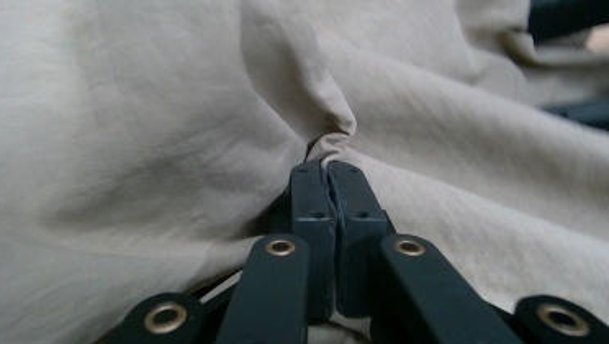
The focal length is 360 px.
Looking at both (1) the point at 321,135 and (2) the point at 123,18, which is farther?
(1) the point at 321,135

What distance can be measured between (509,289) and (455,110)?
0.064 metres

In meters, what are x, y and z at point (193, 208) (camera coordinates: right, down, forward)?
(-0.028, 0.009, 0.090)

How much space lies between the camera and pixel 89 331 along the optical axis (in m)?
0.076

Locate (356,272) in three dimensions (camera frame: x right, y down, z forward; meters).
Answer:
(0.012, 0.023, 0.081)

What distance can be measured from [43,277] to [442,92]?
0.131m

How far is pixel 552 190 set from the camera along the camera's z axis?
5.47 inches

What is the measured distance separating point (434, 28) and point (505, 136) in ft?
0.198

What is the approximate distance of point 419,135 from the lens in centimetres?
13.7

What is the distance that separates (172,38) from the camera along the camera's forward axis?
93mm

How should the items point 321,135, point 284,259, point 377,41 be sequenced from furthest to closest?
point 377,41 → point 321,135 → point 284,259

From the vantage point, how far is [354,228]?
79 millimetres

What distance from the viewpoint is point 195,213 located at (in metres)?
0.090

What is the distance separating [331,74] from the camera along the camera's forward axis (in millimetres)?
123

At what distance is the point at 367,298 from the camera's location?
3.20 inches

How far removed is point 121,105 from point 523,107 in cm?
13.4

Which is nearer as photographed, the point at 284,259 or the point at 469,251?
the point at 284,259

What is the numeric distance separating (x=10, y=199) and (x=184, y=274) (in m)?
0.042

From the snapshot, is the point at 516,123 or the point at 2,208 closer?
the point at 2,208

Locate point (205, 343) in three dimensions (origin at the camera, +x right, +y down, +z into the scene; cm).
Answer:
(-1.6, 2.8, 5.8)

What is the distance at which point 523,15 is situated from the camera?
0.164 meters

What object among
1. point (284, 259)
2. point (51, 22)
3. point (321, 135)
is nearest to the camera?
point (284, 259)

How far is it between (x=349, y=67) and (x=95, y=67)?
78 mm
